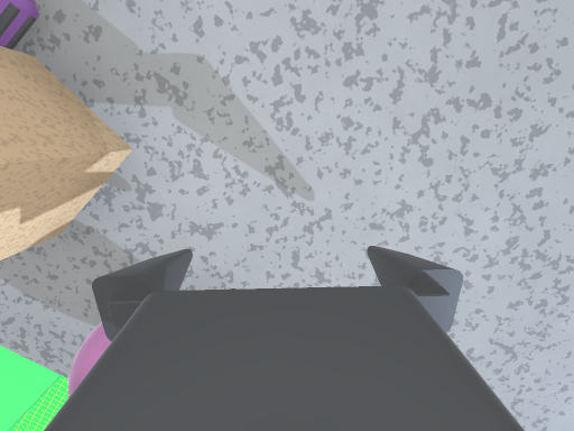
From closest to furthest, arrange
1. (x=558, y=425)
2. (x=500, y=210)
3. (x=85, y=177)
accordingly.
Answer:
(x=85, y=177) → (x=500, y=210) → (x=558, y=425)

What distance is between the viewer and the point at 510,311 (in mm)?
184

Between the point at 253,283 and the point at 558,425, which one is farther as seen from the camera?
the point at 558,425

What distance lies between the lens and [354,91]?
0.472ft

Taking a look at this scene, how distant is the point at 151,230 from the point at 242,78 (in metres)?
0.11

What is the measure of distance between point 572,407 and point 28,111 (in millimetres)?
401

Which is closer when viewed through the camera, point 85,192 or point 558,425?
point 85,192

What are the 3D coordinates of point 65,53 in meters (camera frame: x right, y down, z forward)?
(-0.118, -0.087, 0.141)

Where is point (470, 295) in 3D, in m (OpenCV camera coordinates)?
(0.126, 0.055, 0.181)

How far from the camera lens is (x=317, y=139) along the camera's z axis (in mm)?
152

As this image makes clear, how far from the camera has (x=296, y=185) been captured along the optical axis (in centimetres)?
16.0

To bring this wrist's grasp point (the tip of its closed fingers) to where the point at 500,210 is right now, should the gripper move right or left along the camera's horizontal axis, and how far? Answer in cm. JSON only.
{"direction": "right", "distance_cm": 13.5}

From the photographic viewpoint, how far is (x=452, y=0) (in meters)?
0.13

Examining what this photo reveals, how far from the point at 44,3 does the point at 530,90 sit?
0.26 m

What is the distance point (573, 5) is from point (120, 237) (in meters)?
0.28

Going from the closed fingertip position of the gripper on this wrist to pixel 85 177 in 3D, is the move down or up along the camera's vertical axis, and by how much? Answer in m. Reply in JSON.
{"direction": "up", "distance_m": 0.040}

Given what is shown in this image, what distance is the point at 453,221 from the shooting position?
6.50 inches

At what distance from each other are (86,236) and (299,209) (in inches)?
5.54

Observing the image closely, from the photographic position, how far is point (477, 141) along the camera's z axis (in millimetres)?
151

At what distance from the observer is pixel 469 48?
13.7 cm

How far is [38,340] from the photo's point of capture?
0.655 ft

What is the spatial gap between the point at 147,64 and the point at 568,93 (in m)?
0.23

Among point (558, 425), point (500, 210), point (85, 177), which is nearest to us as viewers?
point (85, 177)

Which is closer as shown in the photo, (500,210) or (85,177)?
(85,177)

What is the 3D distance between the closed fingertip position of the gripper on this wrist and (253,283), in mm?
47

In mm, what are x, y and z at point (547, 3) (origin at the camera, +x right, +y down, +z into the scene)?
(129, -105, 130)

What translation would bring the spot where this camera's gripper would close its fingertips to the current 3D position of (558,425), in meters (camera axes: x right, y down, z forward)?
(0.226, 0.152, 0.068)
